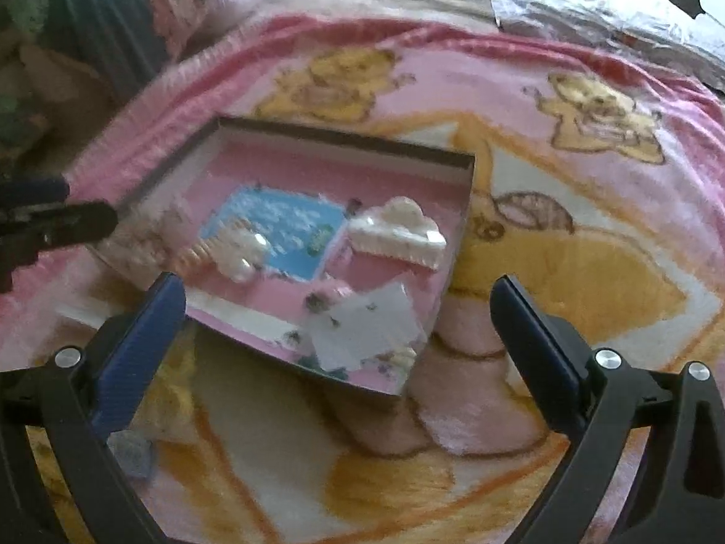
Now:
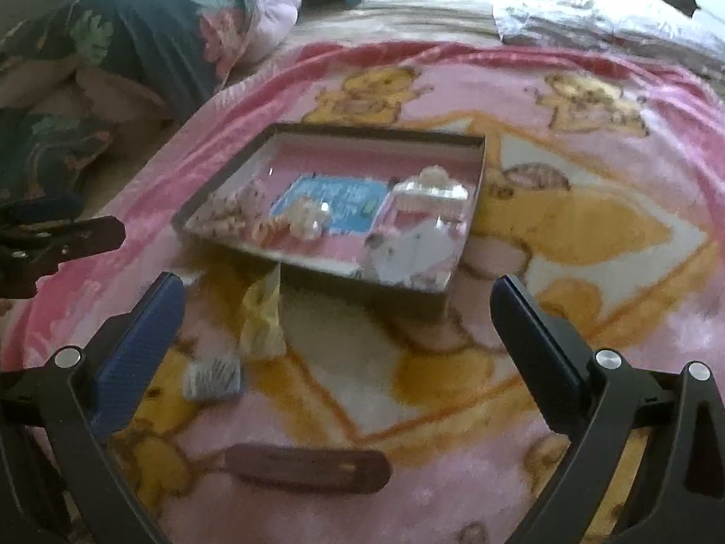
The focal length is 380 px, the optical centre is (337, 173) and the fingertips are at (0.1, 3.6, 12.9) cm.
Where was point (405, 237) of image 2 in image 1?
[357, 304]
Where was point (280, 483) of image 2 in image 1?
out of view
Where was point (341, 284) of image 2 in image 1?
[269, 360]
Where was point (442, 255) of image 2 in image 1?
[402, 337]
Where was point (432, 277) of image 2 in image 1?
[386, 367]
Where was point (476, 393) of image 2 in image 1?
[425, 509]
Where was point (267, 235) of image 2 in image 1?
[190, 271]
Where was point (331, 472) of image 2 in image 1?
out of view
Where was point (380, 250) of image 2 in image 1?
[322, 318]
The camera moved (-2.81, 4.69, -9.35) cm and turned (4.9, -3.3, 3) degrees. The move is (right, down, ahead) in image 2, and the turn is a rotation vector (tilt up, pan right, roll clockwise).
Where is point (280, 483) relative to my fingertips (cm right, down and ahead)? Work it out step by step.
Match in image 1: out of view, so can't triangulate
Depth ≈ 18.0 cm
Right of the camera ≈ -3.6 cm
Down from the camera ≈ 19.9 cm
Offset = (right, down, depth) - fingertips = (-3.6, 19.9, 18.0) - (0.1, 3.6, 12.9) = (-3.7, 16.3, 5.1) cm
Would closing now pinch that exact spot? no
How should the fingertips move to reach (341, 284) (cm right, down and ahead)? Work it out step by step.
Match in image 1: (269, 360)
Lens distortion: too large to triangulate
Depth ≈ 29.9 cm
Right of the camera ≈ 0.3 cm
Down from the camera ≈ 9.0 cm
Offset = (right, down, depth) - fingertips = (0.3, 9.0, 29.9) - (0.1, 3.6, 12.9) = (0.2, 5.4, 17.0) cm
Would closing now pinch that exact spot? no
